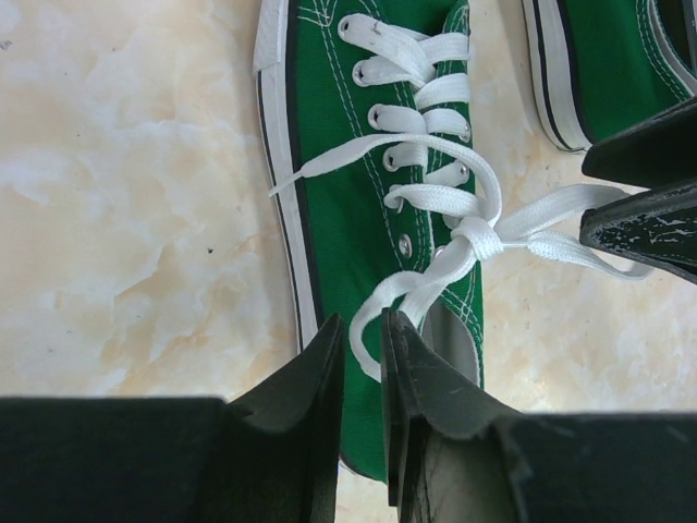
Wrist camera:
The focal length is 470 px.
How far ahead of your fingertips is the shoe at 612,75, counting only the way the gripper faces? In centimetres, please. 14.5
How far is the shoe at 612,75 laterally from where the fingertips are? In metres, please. right 0.125
